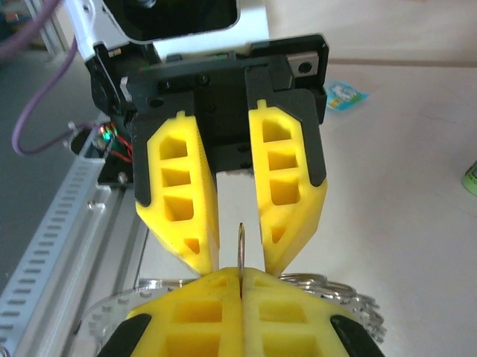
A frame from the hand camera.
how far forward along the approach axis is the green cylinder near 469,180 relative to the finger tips 280 mm
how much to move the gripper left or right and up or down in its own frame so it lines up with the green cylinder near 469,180 right by 308 mm, down by 105 mm
